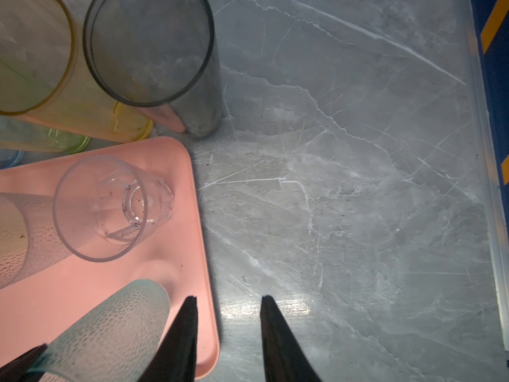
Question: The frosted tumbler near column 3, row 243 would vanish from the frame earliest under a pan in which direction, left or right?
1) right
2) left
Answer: 1)

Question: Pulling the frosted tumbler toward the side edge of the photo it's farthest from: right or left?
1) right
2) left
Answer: 1)

